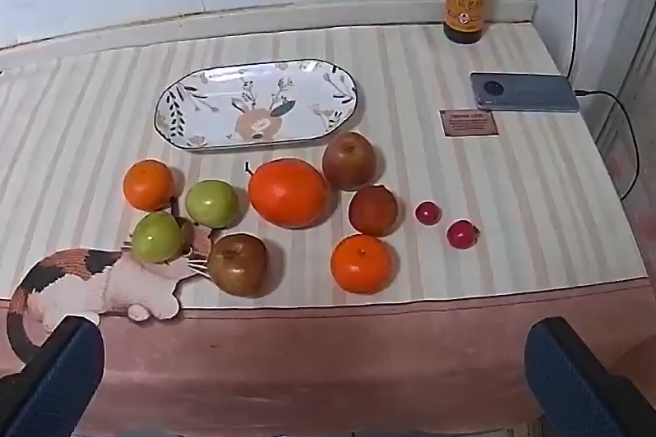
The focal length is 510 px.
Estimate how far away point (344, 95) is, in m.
0.671
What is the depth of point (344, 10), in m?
0.776
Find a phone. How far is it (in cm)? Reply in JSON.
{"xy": [497, 89], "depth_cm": 67.8}
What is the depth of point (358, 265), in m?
0.495
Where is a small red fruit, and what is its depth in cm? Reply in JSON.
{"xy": [461, 234], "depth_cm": 53.0}
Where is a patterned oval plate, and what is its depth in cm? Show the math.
Pixel: (219, 108)
Edges: (154, 113), (357, 95)
Size in pixels = sqrt((357 - 154)**2 + (113 - 95)**2) = 204 px
Real size ~ 27.6 cm
Depth = focal length * real size / size in pixels = 510 * 27.6 / 204 = 69.0 cm
